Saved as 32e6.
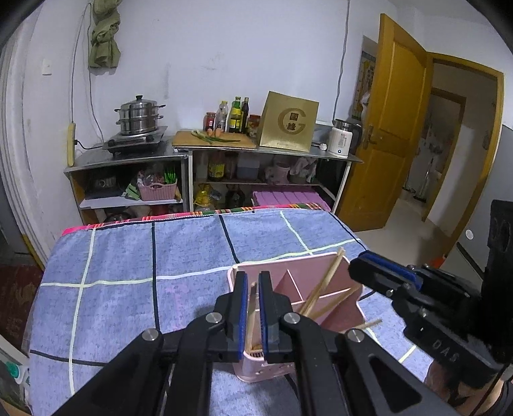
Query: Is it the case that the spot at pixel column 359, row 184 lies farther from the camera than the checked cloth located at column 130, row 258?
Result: yes
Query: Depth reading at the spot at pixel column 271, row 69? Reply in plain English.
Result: From where the picture was taken, the spot at pixel column 271, row 69 is about 1.24 m away.
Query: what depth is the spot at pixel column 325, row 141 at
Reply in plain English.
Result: The camera's distance to the spot at pixel column 325, row 141 comes out to 1.36 m.
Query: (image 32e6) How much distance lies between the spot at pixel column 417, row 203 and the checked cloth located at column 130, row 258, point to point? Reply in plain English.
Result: Measured in 3D, the distance from the spot at pixel column 417, row 203 to the checked cloth located at column 130, row 258 is 4.12 m.
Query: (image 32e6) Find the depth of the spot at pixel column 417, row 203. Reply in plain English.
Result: The distance from the camera to the spot at pixel column 417, row 203 is 2.93 m.
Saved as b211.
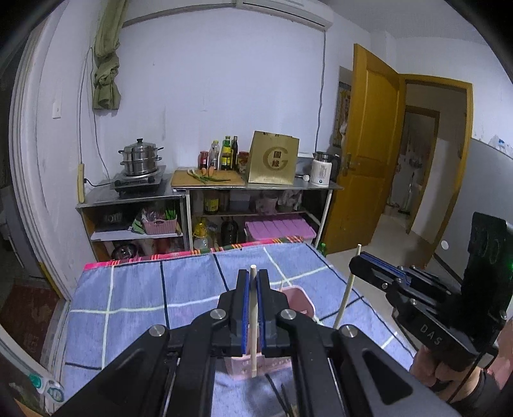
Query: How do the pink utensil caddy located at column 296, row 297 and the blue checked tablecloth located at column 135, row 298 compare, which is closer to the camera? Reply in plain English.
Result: Looking at the pink utensil caddy located at column 296, row 297 and the blue checked tablecloth located at column 135, row 298, the camera sits closer to the pink utensil caddy.
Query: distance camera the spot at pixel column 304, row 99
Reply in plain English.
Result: The z-distance from the camera to the spot at pixel column 304, row 99 is 1.41 m.
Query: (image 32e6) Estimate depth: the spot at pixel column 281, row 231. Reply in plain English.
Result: The camera's distance to the spot at pixel column 281, row 231 comes out to 0.49 m.
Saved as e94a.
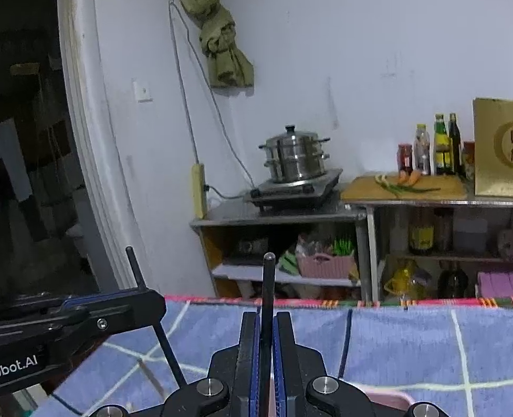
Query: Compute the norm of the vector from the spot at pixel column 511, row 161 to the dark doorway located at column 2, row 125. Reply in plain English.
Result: The distance from the spot at pixel column 511, row 161 to the dark doorway located at column 2, row 125 is 3.13 m.
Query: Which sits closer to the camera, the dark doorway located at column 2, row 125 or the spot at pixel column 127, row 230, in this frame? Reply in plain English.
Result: Depth-wise, of the dark doorway located at column 2, row 125 and the spot at pixel column 127, row 230, the nearer is the spot at pixel column 127, row 230.
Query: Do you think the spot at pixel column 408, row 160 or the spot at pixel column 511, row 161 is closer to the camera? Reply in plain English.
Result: Looking at the spot at pixel column 408, row 160 and the spot at pixel column 511, row 161, the camera sits closer to the spot at pixel column 511, row 161.
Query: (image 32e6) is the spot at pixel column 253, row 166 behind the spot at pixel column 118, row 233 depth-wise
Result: yes
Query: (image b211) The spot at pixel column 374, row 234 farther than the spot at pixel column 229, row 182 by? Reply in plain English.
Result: Relative to the camera, the spot at pixel column 374, row 234 is deeper than the spot at pixel column 229, row 182 by 1.12 m.
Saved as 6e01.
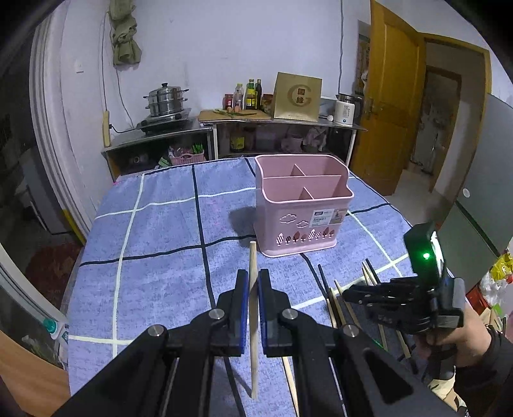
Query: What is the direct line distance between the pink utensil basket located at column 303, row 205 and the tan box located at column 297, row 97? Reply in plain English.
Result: The distance from the pink utensil basket located at column 303, row 205 to the tan box located at column 297, row 97 is 1.07 m.
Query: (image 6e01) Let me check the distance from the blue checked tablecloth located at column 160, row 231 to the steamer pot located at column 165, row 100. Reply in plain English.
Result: The distance separating the blue checked tablecloth located at column 160, row 231 and the steamer pot located at column 165, row 100 is roughly 1.07 m.
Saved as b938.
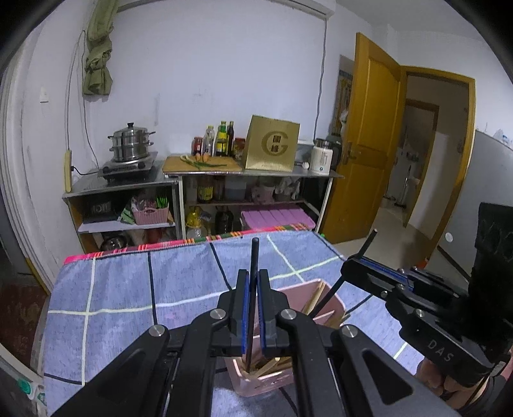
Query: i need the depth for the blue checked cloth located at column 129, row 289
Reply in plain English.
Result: The distance between the lens and the blue checked cloth located at column 129, row 289 is 0.34 m.
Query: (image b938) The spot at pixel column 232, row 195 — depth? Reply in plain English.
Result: The distance from the camera to the spot at pixel column 232, row 195 is 1.47 m.
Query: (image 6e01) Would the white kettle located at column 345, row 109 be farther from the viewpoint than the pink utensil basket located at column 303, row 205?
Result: yes
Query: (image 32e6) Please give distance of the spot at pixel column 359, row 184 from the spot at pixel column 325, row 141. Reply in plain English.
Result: Between the spot at pixel column 359, row 184 and the spot at pixel column 325, row 141, the distance is 0.44 m.
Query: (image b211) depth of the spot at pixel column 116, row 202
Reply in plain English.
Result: The camera's distance to the spot at pixel column 116, row 202 comes out to 0.93 m.
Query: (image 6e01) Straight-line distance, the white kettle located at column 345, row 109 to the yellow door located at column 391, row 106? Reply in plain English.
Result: The Euclidean distance from the white kettle located at column 345, row 109 to the yellow door located at column 391, row 106 measures 0.59 m.
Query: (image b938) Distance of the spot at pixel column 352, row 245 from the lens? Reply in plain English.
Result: In camera coordinates, the spot at pixel column 352, row 245 has a depth of 1.85 m.
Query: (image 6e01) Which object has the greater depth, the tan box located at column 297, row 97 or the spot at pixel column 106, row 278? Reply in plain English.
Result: Given the tan box located at column 297, row 97 and the spot at pixel column 106, row 278, the farther one from the lens is the tan box located at column 297, row 97.
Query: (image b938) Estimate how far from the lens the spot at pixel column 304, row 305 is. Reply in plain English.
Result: The estimated depth of the spot at pixel column 304, row 305 from the camera is 0.27 m.
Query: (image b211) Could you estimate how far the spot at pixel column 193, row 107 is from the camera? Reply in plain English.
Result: The distance between the lens and the spot at pixel column 193, row 107 is 1.23 m.
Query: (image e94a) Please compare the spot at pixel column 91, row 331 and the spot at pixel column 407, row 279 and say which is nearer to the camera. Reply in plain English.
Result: In the depth comparison of the spot at pixel column 91, row 331 and the spot at pixel column 407, row 279, the closer one is the spot at pixel column 91, row 331.
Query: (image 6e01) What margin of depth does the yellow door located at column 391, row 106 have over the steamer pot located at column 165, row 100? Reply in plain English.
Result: The additional distance from the camera to the yellow door located at column 391, row 106, beyond the steamer pot located at column 165, row 100, is 0.18 m.
